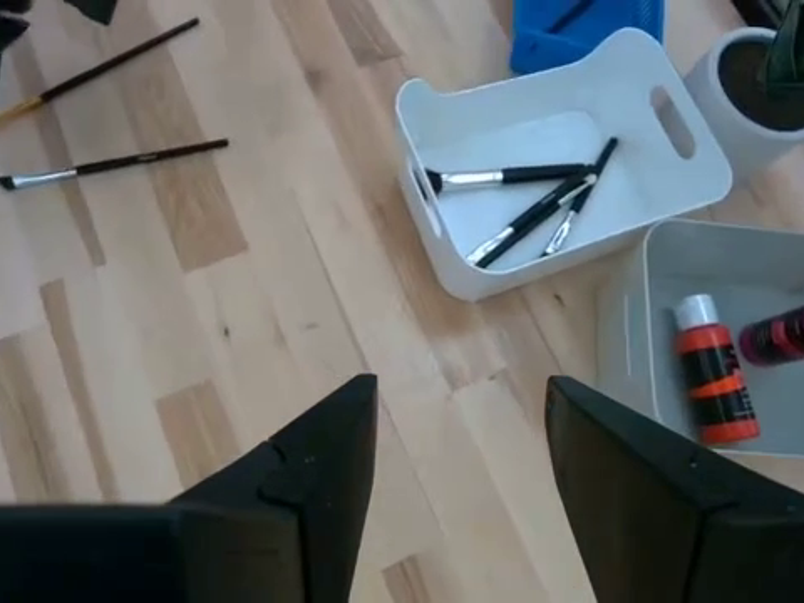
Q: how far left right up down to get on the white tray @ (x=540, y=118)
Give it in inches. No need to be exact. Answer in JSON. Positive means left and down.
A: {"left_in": -4, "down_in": -2}
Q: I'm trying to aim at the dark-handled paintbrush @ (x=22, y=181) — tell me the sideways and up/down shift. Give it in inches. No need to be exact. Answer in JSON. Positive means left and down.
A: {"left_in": 11, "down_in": 0}
